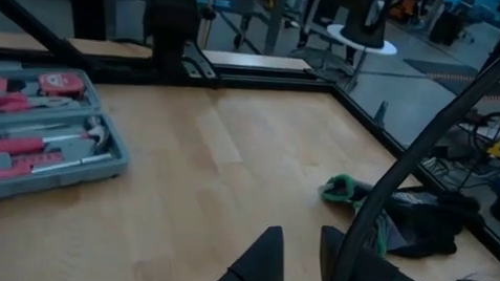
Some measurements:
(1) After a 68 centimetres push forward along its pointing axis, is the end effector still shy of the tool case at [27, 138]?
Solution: no
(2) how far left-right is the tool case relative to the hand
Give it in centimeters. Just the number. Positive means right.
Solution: -30.3
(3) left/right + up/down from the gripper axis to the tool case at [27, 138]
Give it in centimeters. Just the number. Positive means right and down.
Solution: -30.3, 3.9
